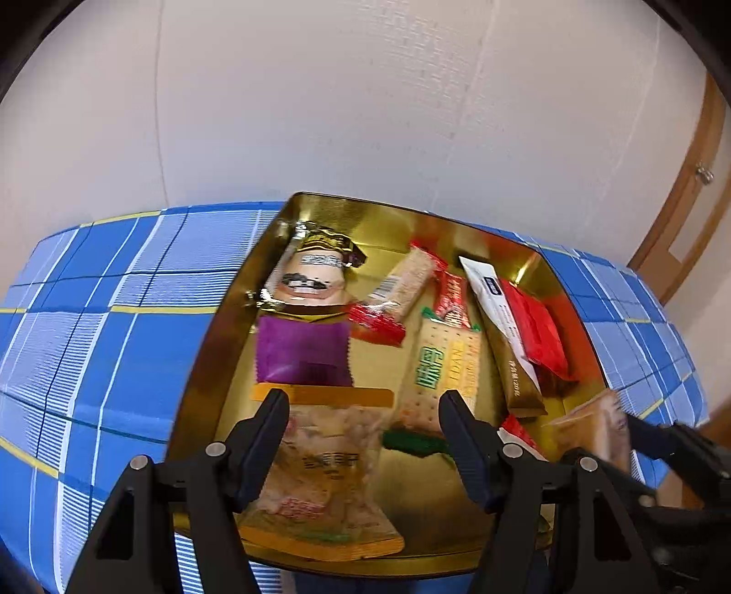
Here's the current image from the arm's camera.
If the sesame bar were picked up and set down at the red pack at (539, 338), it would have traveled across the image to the right.
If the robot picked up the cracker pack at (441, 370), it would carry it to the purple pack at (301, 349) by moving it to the left in the frame.
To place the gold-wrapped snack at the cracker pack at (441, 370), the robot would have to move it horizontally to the right in the image.
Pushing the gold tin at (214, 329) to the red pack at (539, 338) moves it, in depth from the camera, farther
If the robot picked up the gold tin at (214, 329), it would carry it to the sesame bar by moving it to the right in the frame.
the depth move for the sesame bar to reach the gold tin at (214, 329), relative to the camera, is closer
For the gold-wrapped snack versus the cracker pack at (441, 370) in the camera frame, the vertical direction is up.
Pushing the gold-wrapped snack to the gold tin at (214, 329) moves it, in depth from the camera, closer
